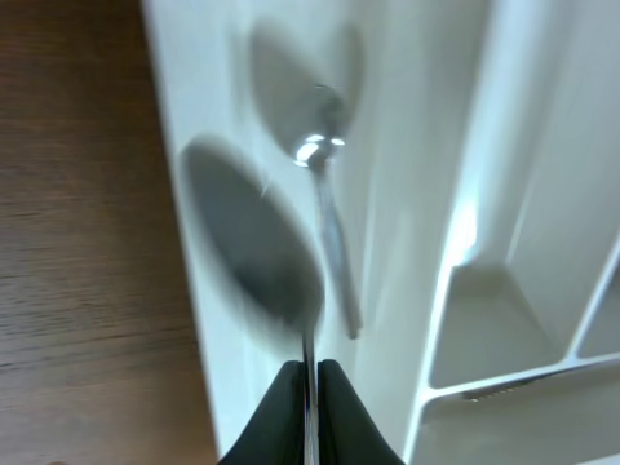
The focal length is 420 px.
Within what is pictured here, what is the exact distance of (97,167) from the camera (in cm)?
16.3

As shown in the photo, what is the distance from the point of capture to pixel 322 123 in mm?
169

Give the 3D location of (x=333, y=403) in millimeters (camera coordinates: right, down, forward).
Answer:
(4, 29, 71)

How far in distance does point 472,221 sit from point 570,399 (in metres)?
0.186

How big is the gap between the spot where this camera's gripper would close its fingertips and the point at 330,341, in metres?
0.139

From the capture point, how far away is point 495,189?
0.206 meters

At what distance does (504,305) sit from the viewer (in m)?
0.223

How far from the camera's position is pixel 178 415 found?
0.235 m

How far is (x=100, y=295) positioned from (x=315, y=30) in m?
0.145

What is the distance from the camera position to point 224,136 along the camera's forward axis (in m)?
0.164

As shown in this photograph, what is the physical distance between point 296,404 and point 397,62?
13.3 cm

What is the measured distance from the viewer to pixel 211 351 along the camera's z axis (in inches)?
8.43

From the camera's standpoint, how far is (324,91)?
165mm

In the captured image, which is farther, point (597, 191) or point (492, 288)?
point (492, 288)

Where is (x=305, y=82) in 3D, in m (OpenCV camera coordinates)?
(-0.002, -0.058, 0.162)

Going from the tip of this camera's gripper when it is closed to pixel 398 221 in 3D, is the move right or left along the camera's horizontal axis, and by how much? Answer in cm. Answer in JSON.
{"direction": "right", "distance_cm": 3.8}

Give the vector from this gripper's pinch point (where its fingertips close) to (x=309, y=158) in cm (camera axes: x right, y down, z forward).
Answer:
(0.0, -6.5, 7.8)

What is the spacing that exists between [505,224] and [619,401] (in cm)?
19.5

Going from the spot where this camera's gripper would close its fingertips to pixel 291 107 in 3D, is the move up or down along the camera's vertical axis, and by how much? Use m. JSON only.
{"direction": "up", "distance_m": 0.083}

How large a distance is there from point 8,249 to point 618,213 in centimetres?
25.0

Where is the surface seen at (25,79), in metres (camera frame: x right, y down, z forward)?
(-0.098, -0.053, 0.144)

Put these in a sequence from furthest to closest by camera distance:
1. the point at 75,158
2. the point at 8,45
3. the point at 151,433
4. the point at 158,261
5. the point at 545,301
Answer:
1. the point at 151,433
2. the point at 545,301
3. the point at 158,261
4. the point at 75,158
5. the point at 8,45

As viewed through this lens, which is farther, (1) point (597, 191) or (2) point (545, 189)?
(2) point (545, 189)

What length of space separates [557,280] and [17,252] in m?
0.243

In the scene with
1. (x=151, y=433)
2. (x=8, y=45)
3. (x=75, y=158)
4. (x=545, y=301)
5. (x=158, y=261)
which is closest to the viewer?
(x=8, y=45)

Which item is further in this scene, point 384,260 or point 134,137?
point 384,260

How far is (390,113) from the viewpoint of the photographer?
0.556ft
